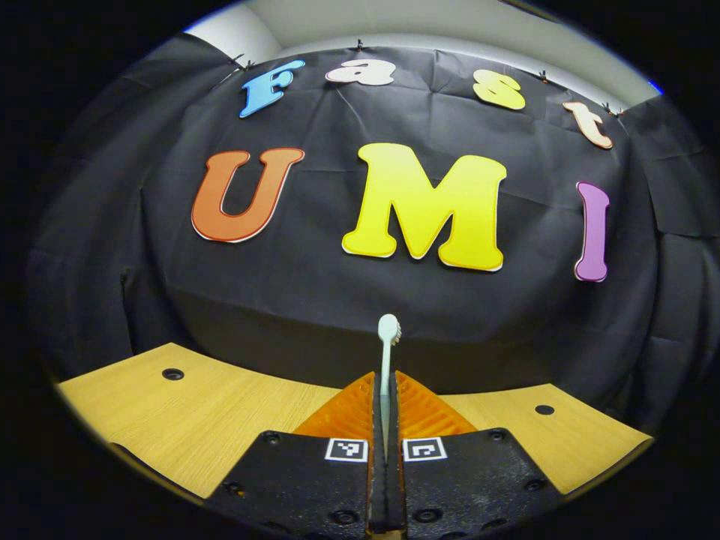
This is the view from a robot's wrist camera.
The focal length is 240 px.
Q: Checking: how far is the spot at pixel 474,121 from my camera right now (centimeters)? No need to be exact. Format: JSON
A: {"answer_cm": 45}
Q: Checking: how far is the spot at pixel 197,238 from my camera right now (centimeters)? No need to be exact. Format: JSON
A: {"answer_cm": 46}
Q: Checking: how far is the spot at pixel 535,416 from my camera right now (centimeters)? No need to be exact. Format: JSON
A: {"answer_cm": 30}
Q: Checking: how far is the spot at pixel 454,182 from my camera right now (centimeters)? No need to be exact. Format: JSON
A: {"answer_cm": 43}
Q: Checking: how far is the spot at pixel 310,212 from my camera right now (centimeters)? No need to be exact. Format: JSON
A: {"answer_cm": 46}
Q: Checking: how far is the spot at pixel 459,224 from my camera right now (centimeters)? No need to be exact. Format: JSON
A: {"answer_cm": 43}
